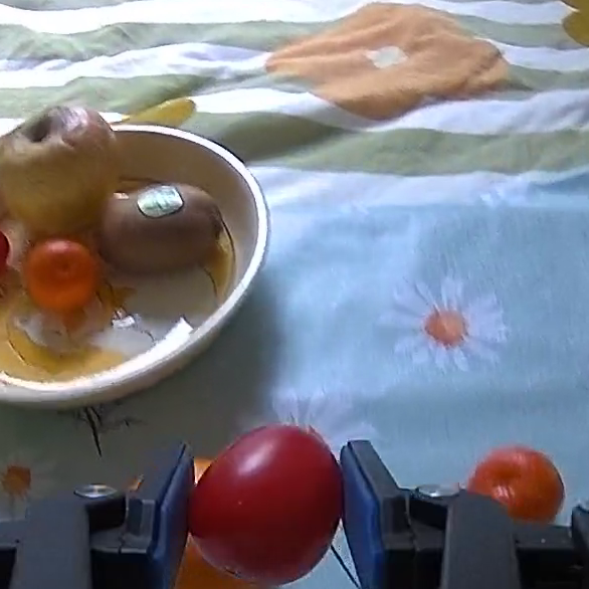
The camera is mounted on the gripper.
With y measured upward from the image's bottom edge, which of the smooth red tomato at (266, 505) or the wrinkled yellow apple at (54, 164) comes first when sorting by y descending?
the wrinkled yellow apple

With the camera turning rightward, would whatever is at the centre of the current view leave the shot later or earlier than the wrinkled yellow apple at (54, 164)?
later

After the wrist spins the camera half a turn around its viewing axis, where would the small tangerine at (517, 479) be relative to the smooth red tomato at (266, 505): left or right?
left

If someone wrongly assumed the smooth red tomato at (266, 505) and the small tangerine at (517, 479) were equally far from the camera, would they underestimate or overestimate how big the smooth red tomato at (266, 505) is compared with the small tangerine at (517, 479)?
overestimate

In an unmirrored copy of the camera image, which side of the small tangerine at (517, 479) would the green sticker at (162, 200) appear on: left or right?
left

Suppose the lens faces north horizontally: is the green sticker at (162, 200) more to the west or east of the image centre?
west

